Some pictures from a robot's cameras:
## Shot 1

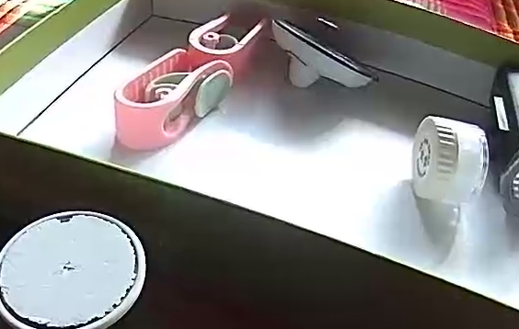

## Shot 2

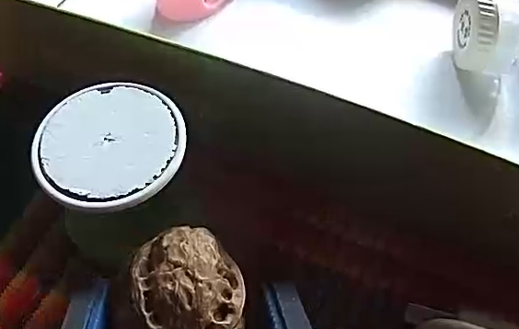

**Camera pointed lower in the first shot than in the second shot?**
no

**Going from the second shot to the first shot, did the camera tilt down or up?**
up

